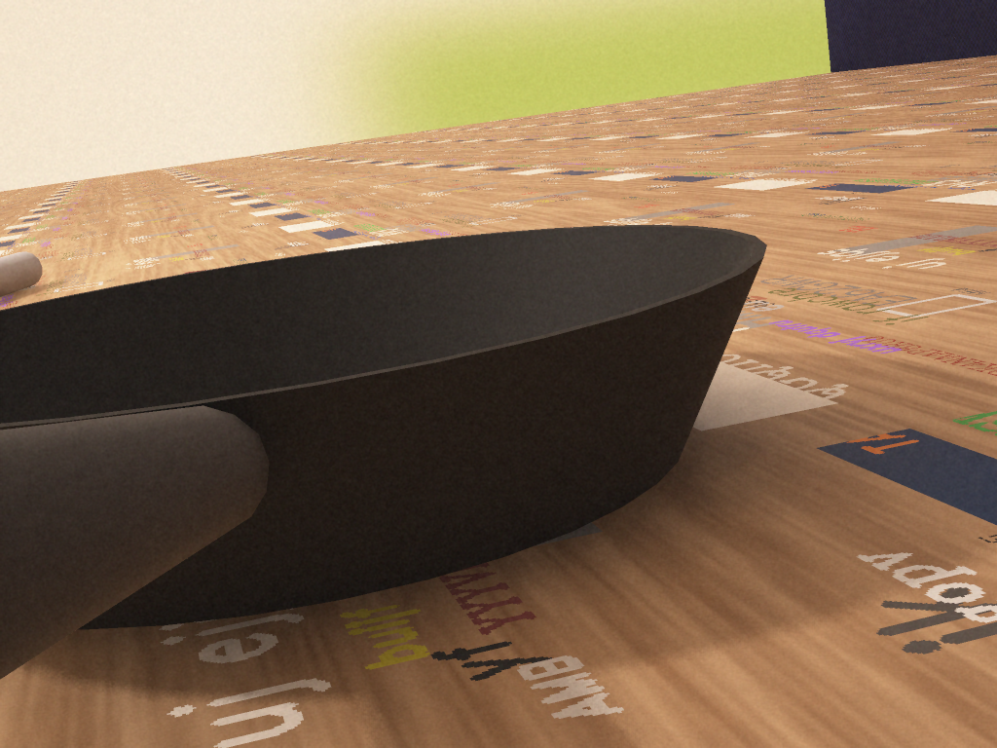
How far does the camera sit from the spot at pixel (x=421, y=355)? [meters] 0.447 m
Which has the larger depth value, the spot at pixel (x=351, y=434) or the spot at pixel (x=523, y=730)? The spot at pixel (x=351, y=434)
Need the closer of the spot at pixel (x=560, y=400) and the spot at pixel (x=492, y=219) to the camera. The spot at pixel (x=560, y=400)
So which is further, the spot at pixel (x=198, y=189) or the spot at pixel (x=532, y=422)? The spot at pixel (x=198, y=189)
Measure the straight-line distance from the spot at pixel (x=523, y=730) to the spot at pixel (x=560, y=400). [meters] 0.076 m
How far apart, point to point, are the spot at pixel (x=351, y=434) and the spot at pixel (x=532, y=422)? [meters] 0.035 m
